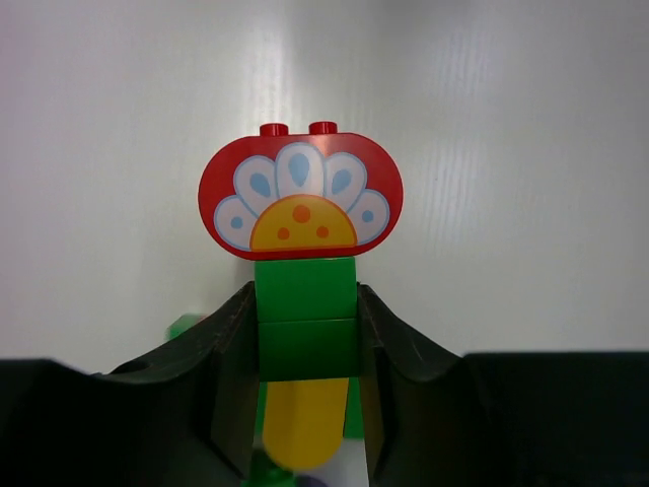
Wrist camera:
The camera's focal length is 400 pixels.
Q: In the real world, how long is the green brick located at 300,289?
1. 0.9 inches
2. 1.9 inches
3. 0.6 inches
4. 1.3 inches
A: 4
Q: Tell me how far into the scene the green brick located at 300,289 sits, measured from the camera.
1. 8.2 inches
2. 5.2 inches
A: 2
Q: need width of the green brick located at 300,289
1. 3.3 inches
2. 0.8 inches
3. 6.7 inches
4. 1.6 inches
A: 2
